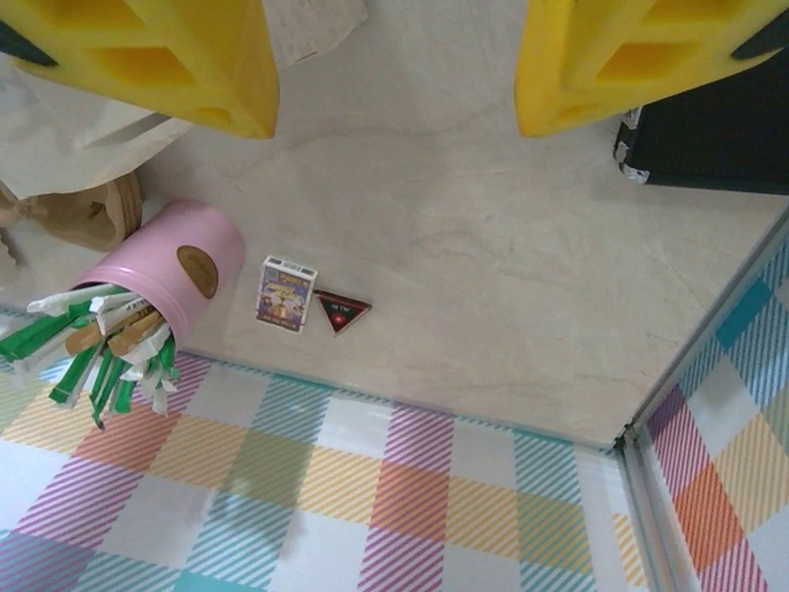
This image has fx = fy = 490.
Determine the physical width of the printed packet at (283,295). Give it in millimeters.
Around 59 mm, I'd say.
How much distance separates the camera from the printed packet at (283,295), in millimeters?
Somewhere near 557 mm.
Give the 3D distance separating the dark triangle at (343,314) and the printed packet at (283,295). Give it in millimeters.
The distance is about 72 mm.
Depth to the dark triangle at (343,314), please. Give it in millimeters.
Somewhere near 575 mm.
